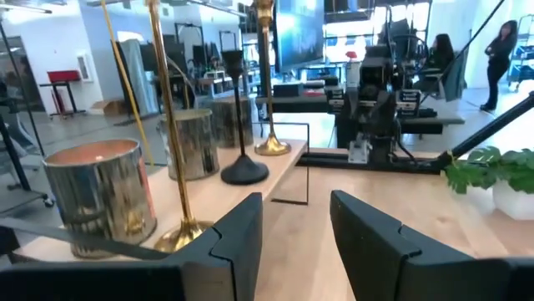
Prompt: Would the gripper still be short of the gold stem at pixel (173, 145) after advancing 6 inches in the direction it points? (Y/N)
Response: N.

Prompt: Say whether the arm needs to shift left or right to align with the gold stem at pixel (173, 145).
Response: Left.

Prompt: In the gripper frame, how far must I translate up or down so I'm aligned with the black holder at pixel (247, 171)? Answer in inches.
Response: 3.7 inches down.

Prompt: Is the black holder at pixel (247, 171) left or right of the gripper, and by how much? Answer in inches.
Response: 1.6 inches to the left.

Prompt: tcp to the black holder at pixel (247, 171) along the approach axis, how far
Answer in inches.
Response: About 9.5 inches.

